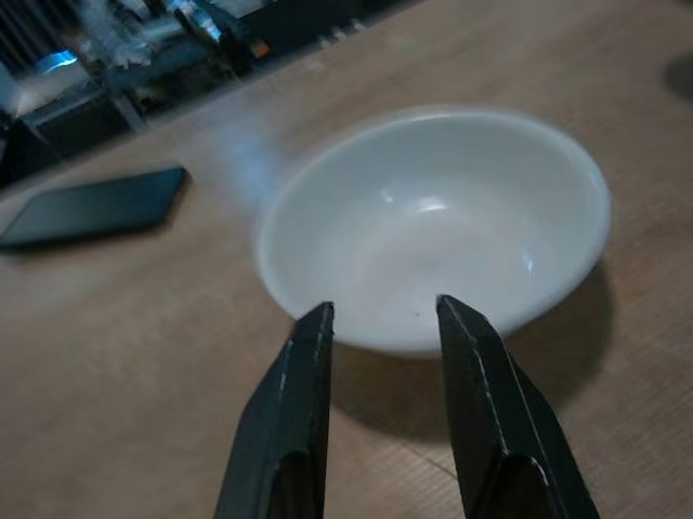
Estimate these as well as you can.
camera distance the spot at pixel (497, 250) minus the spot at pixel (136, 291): -6.6 cm
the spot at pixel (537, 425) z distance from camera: 6.9 cm
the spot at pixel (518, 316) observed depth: 16.3 cm
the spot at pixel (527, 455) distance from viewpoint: 6.4 cm
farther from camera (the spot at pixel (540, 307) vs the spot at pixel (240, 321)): The spot at pixel (240, 321)
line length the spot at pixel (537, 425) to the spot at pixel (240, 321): 20.2 cm
